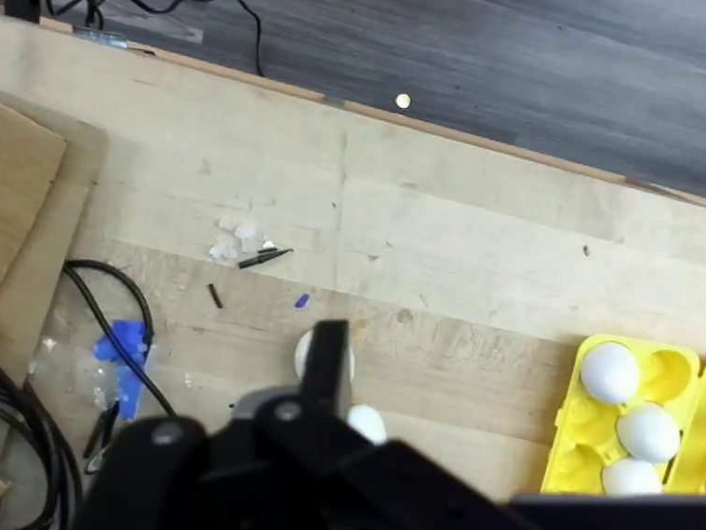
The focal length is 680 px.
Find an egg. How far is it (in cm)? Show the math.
Location: (608, 362)
Opposite edges: (579, 373), (639, 373)
Size in pixels = 639 - 579 = 60 px
Real size: about 4.5 cm
Depth = focal length * real size / size in pixels = 680 * 4.5 / 60 = 51.0 cm
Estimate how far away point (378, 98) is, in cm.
141.7
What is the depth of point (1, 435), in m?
0.529
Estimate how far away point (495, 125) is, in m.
1.451
